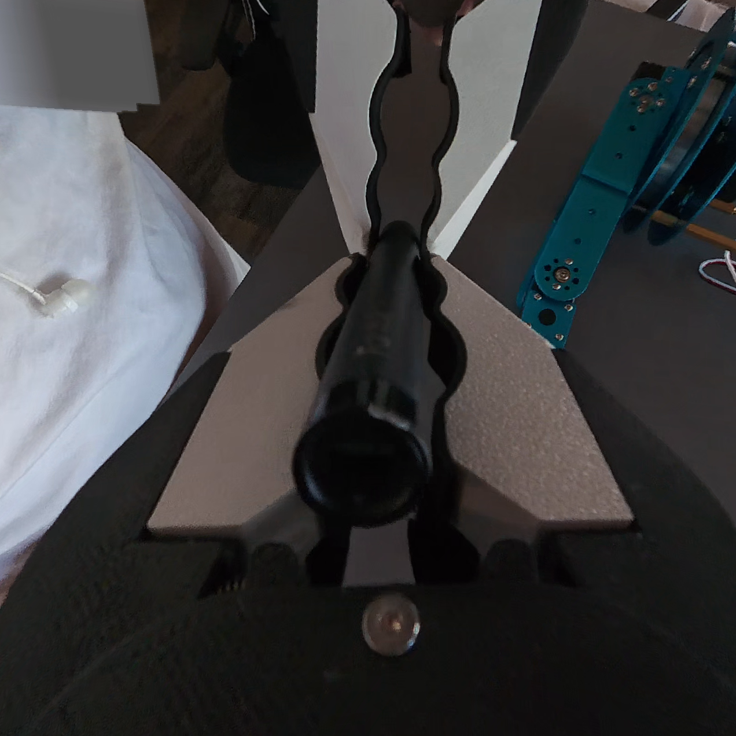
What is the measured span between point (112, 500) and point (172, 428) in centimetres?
1.4

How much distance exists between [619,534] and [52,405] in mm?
235

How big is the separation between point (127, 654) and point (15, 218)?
210 millimetres

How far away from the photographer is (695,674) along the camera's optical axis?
1.95 inches

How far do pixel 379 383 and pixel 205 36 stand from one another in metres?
1.153

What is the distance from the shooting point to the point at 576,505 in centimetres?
6.8

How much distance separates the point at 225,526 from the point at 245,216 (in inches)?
60.84

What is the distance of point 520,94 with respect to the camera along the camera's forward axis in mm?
131

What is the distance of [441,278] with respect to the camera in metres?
0.116

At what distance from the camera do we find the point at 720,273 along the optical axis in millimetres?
273

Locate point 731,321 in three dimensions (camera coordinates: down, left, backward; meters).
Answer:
(-0.030, -0.221, -0.266)

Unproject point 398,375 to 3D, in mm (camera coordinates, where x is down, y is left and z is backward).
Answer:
(0, -5, -67)

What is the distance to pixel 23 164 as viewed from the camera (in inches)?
7.91

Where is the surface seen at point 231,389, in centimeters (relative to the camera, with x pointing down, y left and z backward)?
(0.3, 2.5, -8.9)

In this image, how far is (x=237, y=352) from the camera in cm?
9.7

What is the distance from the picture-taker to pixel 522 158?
0.301m

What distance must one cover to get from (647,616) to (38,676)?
67 mm

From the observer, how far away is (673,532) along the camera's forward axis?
0.210 feet
